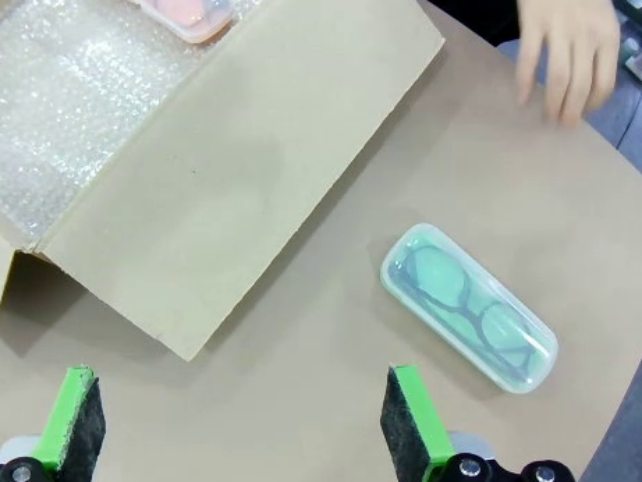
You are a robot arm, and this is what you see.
(1) How far away does pixel (270, 149) sit from the point where this was shot in millimeters?
Solution: The distance between the lens and pixel (270, 149) is 343 millimetres.
(2) Going by depth from the camera, is pixel (84, 25) the nearer one relative to pixel (293, 53)? Return a boolean.
Solution: false
(3) Estimate the distance between the camera and pixel (616, 142). Use millimeters.
Solution: The depth of pixel (616, 142) is 1391 millimetres.
(4) How far does the camera sit from pixel (202, 6) in millimeters?
Solution: Seen from the camera, pixel (202, 6) lies at a depth of 396 millimetres.
(5) I need the actual distance from pixel (355, 365) to pixel (616, 142), not the on-screen one. Use millimeters.
Solution: Pixel (355, 365) and pixel (616, 142) sit about 1418 millimetres from each other.
(6) What depth would a depth sensor at the camera report for pixel (355, 365) in millimeters?
Solution: The range from the camera to pixel (355, 365) is 379 millimetres.
(7) What's the z-distance of pixel (85, 133) from the camera in millimeters?
Solution: The distance between the camera and pixel (85, 133) comes out to 380 millimetres.
(8) Can you measure pixel (84, 25) to pixel (85, 133) in millimeters?
Solution: A straight line from pixel (84, 25) to pixel (85, 133) would be 115 millimetres long.
